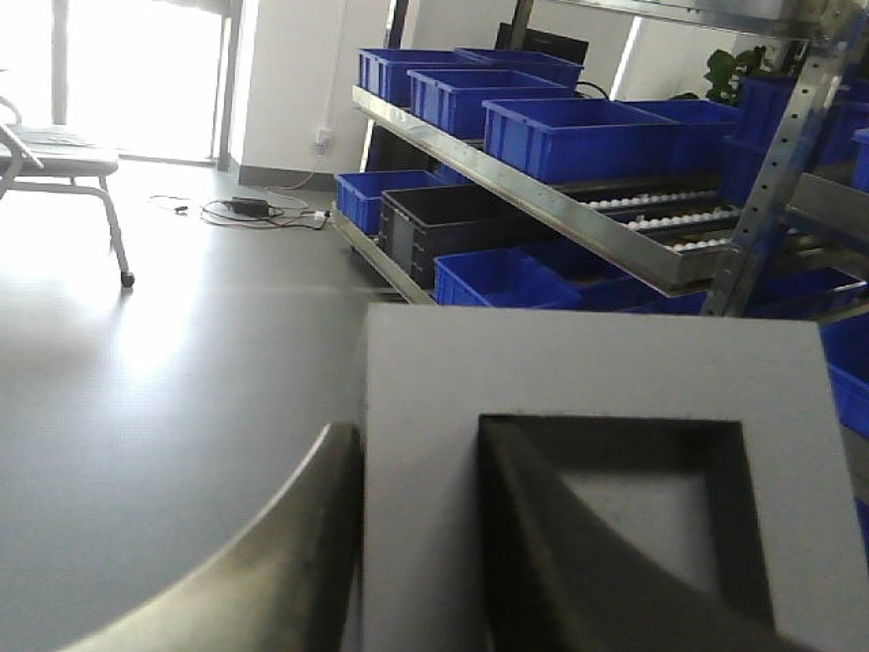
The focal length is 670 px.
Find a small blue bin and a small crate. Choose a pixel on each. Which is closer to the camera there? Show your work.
Small blue bin: at (538, 64), depth ≈ 278.9 cm
Small crate: at (496, 277), depth ≈ 235.7 cm
Compare the depths: 235.7 < 278.9
Closer to the camera: small crate
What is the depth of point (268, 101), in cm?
357.9
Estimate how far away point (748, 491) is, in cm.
11.5
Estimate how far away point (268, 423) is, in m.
1.87
